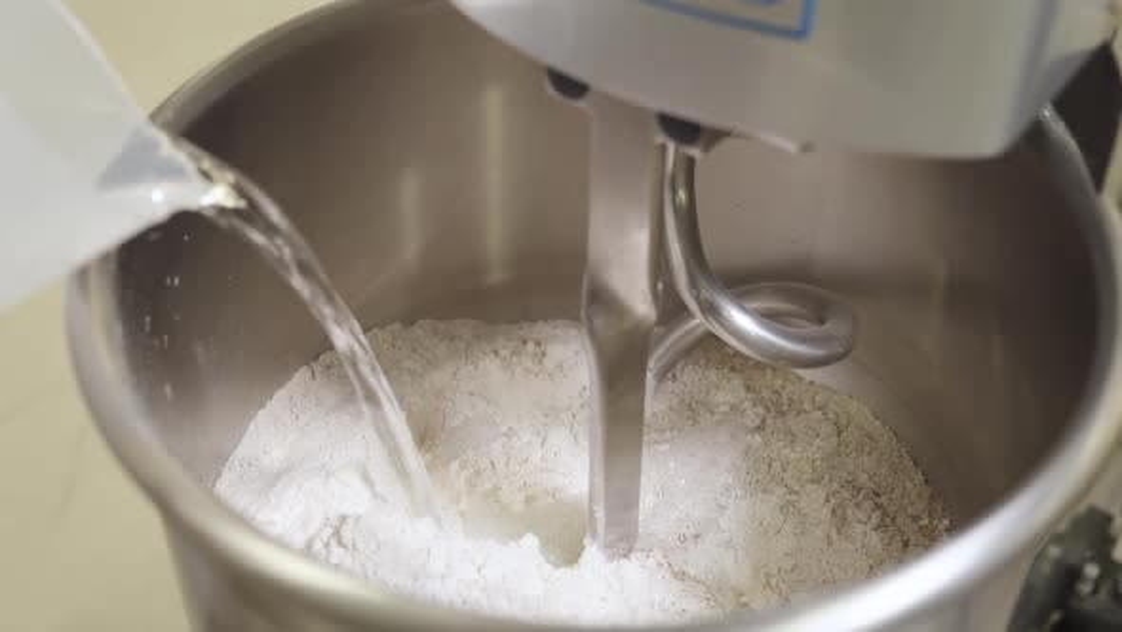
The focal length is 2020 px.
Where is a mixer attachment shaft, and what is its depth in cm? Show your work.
Pixel: (632, 292)
Edges: (628, 551), (658, 117)
Apparent span = √((658 - 628)² + (551 - 117)²) = 435 px
Actual span ≈ 24.0 cm
Distance = focal length × actual span / apparent span = 2020 × 24.0 / 435 = 111.4 cm
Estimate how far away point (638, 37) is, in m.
0.910
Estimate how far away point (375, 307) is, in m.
1.325
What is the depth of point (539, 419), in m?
1.310
